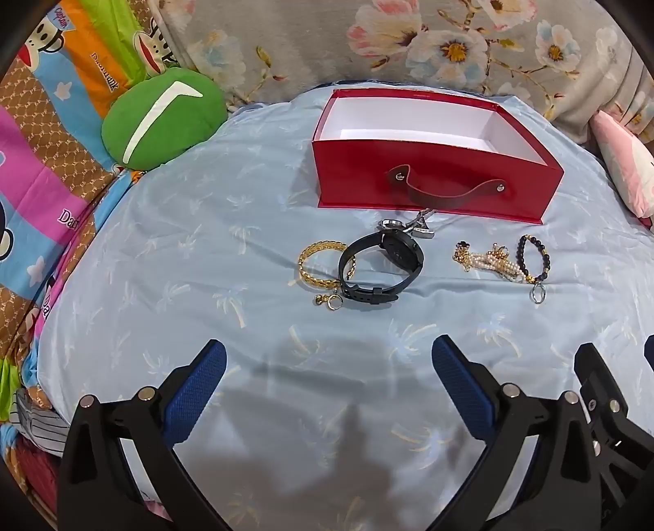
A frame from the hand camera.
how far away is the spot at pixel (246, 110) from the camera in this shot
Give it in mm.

Roughly 599 mm from the viewpoint.

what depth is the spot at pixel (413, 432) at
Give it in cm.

About 15.3 cm from the camera.

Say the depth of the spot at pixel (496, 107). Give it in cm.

About 32.9 cm from the camera.

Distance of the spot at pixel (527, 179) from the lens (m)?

0.219 m or so.

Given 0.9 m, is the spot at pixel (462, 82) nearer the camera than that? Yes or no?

yes

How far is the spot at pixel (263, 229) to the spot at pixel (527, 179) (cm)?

~33.7 cm

